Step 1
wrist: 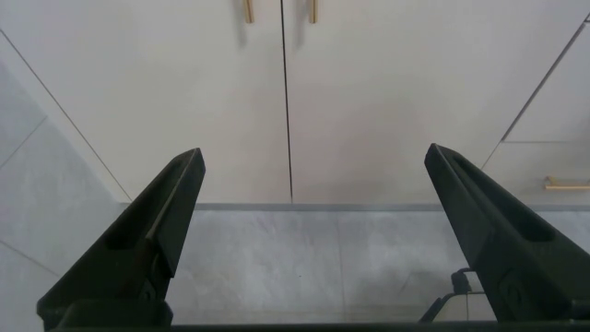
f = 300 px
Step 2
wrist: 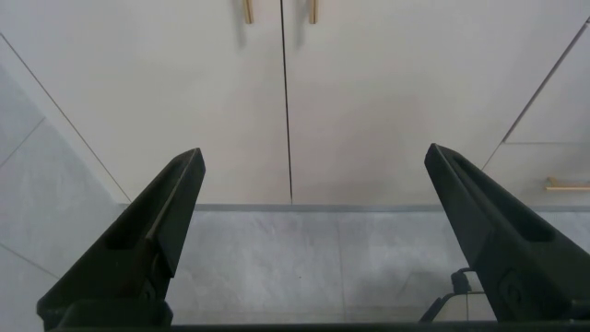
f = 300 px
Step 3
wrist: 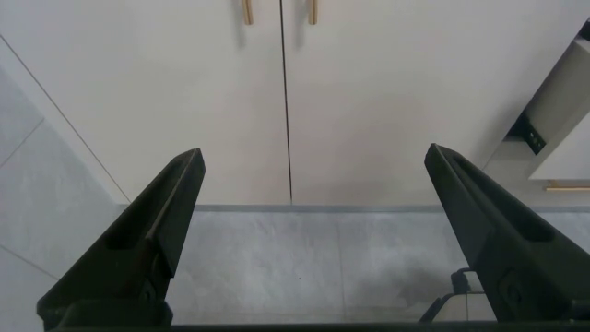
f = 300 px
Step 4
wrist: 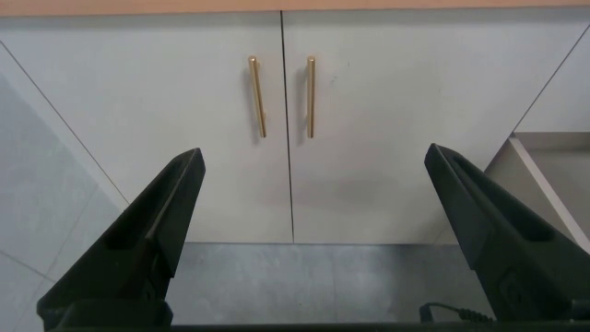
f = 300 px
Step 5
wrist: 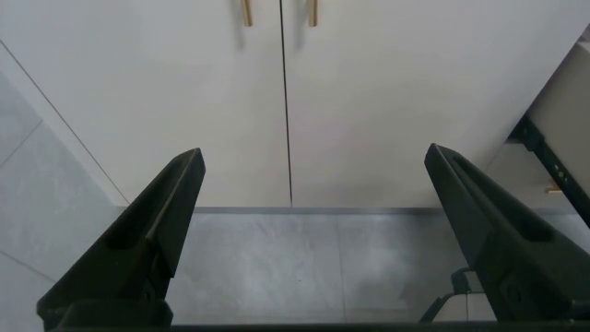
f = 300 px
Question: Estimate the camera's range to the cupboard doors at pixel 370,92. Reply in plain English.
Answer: I'd estimate 44.0 centimetres.

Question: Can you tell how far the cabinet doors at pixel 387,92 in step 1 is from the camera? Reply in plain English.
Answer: About 45.2 centimetres from the camera.

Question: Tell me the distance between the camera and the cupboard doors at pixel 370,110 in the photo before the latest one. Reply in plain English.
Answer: It's roughly 45.9 centimetres from the lens.

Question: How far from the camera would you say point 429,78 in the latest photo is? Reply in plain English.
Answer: 42.0 centimetres or so.

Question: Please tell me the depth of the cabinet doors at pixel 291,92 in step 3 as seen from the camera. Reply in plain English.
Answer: I'd say 44.7 centimetres.

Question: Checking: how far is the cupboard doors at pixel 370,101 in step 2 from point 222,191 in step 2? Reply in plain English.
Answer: Looks like 36.6 centimetres.

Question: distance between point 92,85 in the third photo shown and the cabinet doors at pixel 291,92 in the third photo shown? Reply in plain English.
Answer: Best guess: 29.6 centimetres.

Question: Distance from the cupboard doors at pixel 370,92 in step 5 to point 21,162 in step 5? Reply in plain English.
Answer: Roughly 57.0 centimetres.

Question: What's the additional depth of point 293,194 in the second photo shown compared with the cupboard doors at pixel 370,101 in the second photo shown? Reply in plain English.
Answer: by 19.2 centimetres

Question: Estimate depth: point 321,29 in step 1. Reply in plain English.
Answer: It's 37.8 centimetres away.

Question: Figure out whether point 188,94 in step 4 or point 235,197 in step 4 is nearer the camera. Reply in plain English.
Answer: Point 188,94 in step 4 is nearer.

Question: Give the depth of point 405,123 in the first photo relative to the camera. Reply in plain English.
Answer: 49.9 centimetres or so.

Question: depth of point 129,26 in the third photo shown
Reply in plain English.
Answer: Maybe 37.3 centimetres.

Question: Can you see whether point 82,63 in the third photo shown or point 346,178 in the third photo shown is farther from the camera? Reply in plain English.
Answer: It would be point 346,178 in the third photo shown.

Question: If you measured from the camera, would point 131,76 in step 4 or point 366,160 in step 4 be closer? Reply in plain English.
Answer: Going with point 131,76 in step 4.

